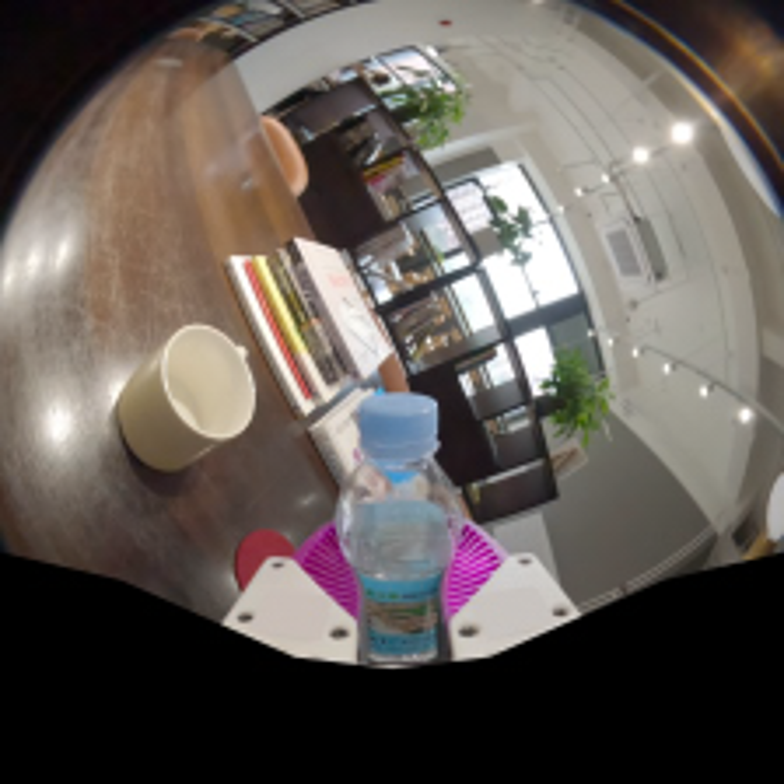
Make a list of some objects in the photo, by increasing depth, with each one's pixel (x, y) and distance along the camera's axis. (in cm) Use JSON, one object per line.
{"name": "cream ceramic mug", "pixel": [194, 393], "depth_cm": 22.9}
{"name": "book", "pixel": [299, 397], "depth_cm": 38.8}
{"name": "book", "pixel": [309, 327], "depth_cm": 40.9}
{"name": "book", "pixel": [337, 439], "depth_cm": 41.1}
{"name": "book", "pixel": [323, 390], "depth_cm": 41.7}
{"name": "book", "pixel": [323, 274], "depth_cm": 44.9}
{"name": "green potted plant", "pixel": [509, 229], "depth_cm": 145.7}
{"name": "green potted plant", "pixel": [575, 400], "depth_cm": 159.4}

